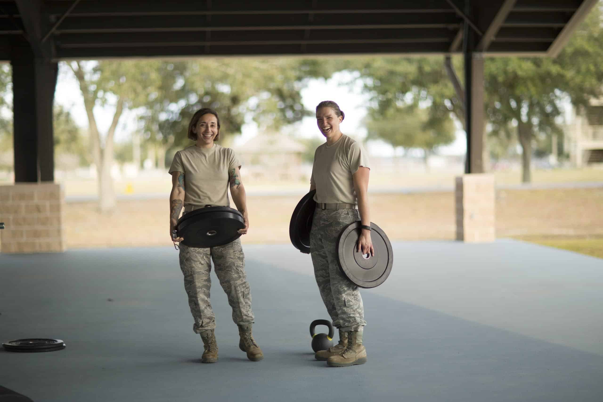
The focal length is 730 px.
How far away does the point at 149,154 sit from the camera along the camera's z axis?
72.4 meters

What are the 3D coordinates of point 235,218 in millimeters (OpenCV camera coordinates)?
(-442, 116, 4852)

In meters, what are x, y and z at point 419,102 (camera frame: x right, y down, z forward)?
(4.59, -3.85, 28.27)

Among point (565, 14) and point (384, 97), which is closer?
point (565, 14)

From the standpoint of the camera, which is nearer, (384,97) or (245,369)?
(245,369)

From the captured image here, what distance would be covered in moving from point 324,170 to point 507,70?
70.8 ft

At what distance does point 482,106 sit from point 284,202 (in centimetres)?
1524

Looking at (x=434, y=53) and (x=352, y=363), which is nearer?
(x=352, y=363)

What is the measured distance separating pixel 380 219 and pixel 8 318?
18.2m

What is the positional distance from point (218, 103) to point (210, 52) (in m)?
15.7

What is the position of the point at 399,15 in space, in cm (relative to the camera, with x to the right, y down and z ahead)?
(173, -328, 1287)

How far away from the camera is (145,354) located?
17.5 feet

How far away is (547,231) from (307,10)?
10939mm

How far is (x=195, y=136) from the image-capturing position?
510cm

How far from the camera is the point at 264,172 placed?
153ft

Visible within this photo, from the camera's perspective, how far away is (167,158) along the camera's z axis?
75.0 meters

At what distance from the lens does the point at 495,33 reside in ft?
40.9

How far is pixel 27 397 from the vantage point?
3.94 metres

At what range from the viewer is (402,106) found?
33594mm

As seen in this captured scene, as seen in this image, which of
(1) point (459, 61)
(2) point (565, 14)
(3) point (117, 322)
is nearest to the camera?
(3) point (117, 322)

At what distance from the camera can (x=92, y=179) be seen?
64.2 metres

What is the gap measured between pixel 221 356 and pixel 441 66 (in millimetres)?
22923

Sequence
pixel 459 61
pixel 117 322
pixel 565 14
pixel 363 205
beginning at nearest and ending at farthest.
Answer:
1. pixel 363 205
2. pixel 117 322
3. pixel 565 14
4. pixel 459 61
